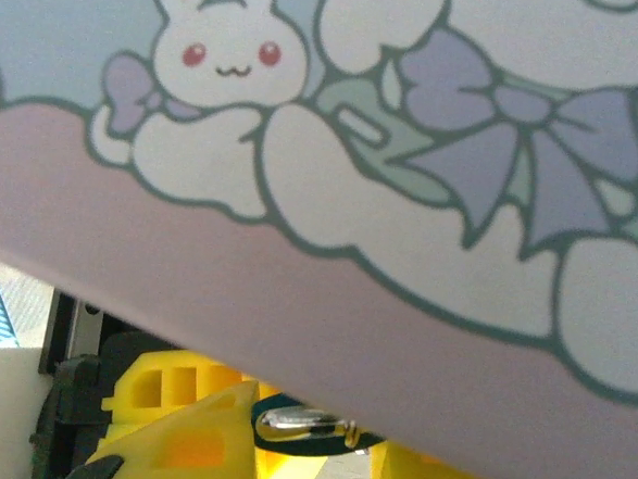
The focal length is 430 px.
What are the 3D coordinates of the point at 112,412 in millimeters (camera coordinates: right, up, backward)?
(-63, -52, -127)

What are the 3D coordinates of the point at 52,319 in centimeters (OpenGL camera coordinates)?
(-9.3, -2.8, -14.6)

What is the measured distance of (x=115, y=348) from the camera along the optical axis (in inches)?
5.08

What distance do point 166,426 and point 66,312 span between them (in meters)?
0.105

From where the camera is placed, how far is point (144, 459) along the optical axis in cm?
6.1

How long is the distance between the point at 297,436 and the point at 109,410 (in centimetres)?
8.2

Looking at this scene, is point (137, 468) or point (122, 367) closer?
point (137, 468)

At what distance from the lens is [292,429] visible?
0.232 ft

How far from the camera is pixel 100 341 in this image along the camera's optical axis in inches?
5.88

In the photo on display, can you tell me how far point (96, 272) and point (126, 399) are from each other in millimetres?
74

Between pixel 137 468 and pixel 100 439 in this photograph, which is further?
pixel 100 439

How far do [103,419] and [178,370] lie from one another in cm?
3.1

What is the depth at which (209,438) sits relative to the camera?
0.221 ft

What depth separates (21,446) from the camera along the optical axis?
0.131 m

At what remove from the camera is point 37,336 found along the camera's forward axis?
551mm

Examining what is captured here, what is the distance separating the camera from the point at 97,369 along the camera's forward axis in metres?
0.130

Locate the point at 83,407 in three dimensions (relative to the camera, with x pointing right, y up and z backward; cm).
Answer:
(-7.2, -5.1, -12.7)

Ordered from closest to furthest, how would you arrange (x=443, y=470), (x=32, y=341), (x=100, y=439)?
(x=443, y=470)
(x=100, y=439)
(x=32, y=341)

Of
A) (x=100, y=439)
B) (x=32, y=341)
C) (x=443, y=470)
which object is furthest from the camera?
(x=32, y=341)

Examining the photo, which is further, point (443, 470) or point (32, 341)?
point (32, 341)

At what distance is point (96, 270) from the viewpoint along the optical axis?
0.206ft

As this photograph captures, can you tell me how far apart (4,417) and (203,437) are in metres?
0.100

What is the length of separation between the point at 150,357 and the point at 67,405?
0.106 feet
